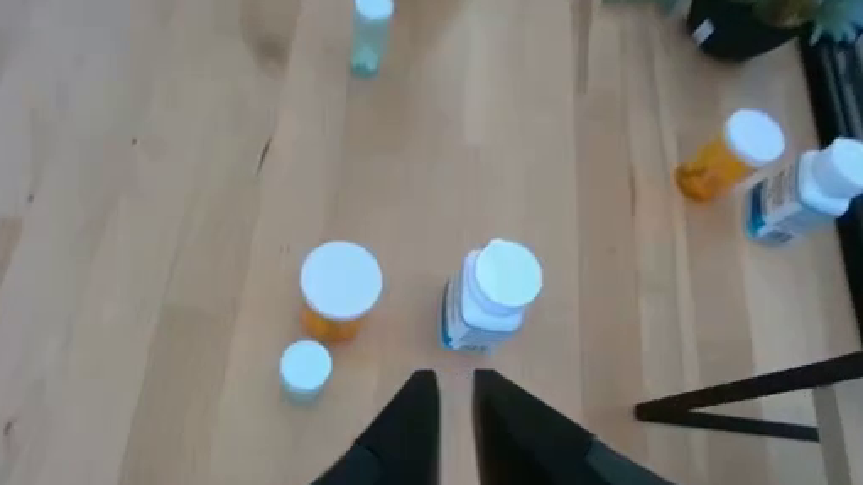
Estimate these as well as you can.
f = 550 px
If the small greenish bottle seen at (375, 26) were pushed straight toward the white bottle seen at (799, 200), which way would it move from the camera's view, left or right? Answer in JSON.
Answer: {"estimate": "right"}
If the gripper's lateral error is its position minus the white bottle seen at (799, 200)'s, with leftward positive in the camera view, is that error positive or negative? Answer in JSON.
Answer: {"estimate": "positive"}
